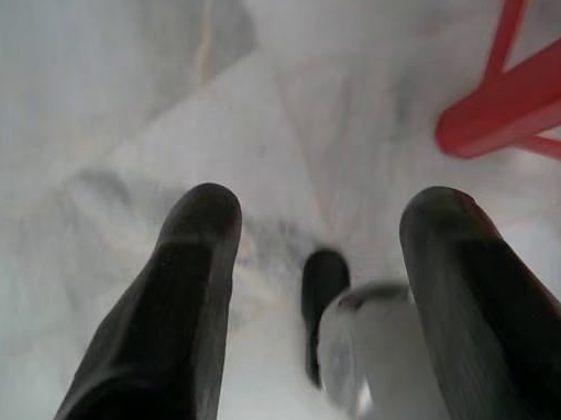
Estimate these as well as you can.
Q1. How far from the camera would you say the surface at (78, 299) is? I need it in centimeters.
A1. Around 67.9 cm.

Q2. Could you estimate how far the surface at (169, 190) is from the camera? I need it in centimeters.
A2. Its depth is about 68.1 cm.

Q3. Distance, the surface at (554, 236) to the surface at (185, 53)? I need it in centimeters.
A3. Just about 63.4 cm.

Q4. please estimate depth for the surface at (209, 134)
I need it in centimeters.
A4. 68.2 cm, roughly.

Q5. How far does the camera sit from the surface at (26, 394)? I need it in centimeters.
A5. It's 67.7 cm away.

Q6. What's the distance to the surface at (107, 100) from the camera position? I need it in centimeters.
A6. About 68.4 cm from the camera.

